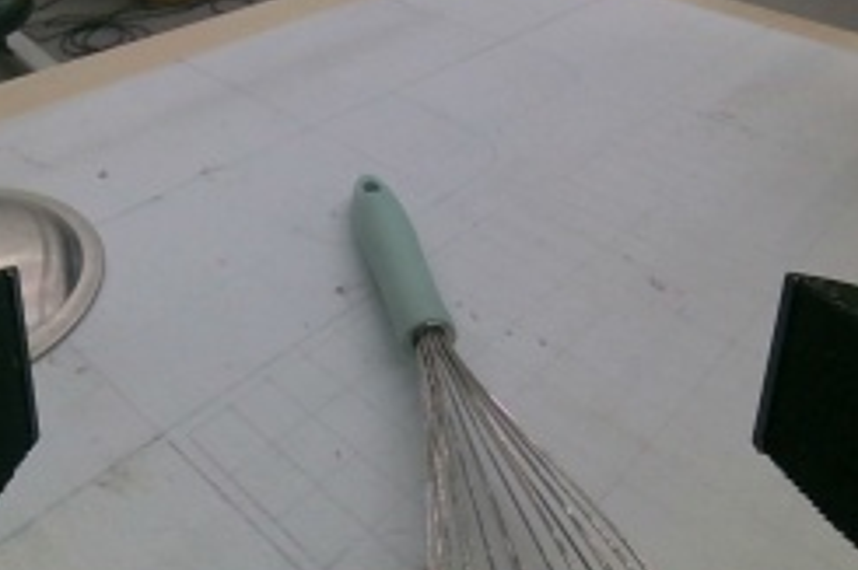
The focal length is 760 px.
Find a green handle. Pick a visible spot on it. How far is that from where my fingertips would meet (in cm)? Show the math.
Where the fingertips would meet: at (384, 309), depth ≈ 11.4 cm
Green handle: at (386, 243), depth ≈ 33.3 cm
Ahead = object depth − fingertip depth = 33.3 − 11.4 = 21.9 cm
Right of the fingertips ≈ 2.0 cm
Down from the fingertips ≈ -1.4 cm
Distance = √(ahead² + right² + down²) = √(21.9² + 2.0² + (-1.4)²) = 22.0 cm
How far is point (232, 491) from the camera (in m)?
0.256
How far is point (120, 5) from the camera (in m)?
2.318
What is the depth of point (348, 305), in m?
0.332
